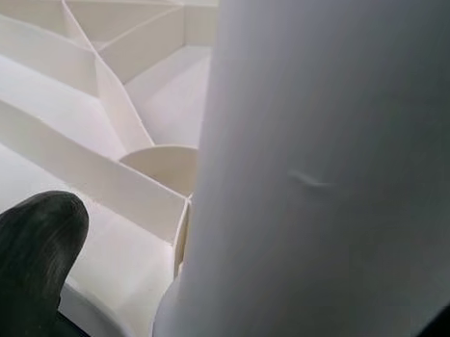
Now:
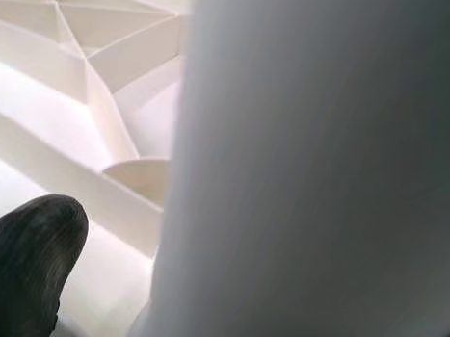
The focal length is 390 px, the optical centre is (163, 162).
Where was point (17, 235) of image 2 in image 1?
on the gripper
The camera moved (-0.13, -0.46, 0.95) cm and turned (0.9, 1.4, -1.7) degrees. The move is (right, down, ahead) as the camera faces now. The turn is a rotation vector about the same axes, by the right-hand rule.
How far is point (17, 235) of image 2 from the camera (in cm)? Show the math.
Same point in image 1: it moves with the camera, so can't triangulate
Depth by eye ~ 7.3 cm
